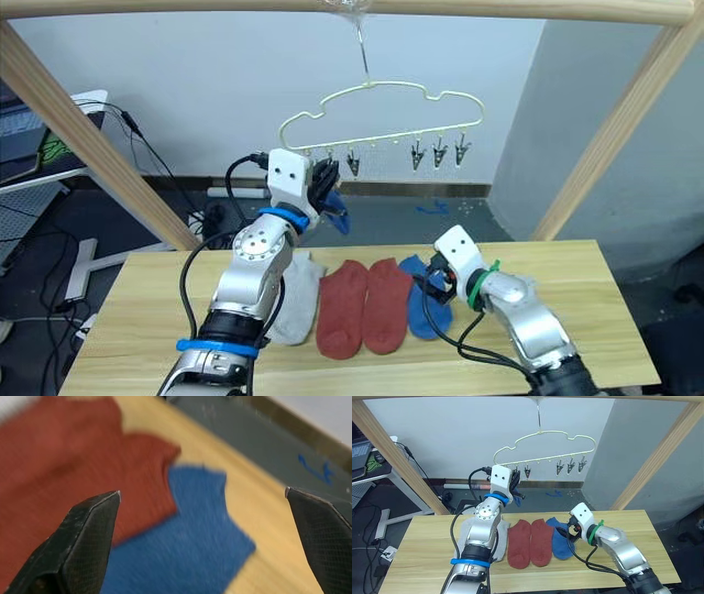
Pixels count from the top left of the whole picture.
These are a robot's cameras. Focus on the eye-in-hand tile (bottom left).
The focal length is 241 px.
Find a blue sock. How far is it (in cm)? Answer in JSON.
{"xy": [170, 562], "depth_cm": 17.6}
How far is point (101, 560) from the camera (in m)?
0.082
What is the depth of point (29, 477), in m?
0.205
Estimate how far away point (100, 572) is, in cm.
8.2
